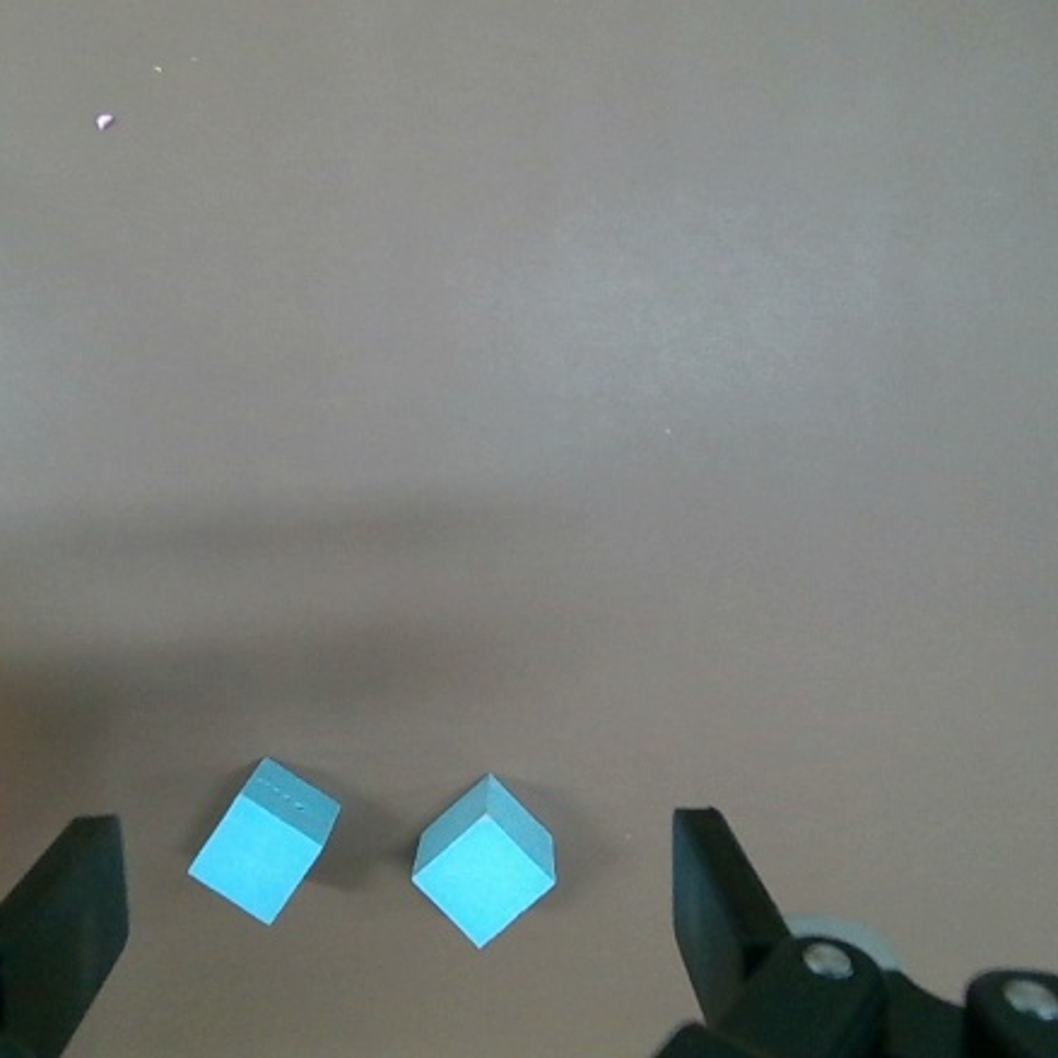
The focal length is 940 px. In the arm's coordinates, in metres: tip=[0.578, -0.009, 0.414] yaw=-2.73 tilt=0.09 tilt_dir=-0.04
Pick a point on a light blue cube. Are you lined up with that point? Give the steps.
Light blue cube: at (261, 851)
Spot straight below the gripper: (494, 528)
Error right in the picture ≈ -0.137 m
Error up in the picture ≈ -0.184 m
Picture right, in the arm's axes = (cos(yaw), sin(yaw)) = (cos(-2.73), sin(-2.73)) = (-0.916, -0.400)
Picture up, in the arm's axes = (-sin(yaw), cos(yaw)) = (0.400, -0.916)
Move = error right * picture right + error up * picture up = -0.137 * (-0.916, -0.400) + (-0.184) * (0.400, -0.916) = (0.052, 0.223) m
New position = tip + move = (0.578, -0.009) + (0.052, 0.223) = (0.630, 0.214) m
Distance to move = sqrt(0.052^2 + 0.223^2) = 0.229 m
Lined up (within 0.02 m)? 0.229 >= 0.02, so no
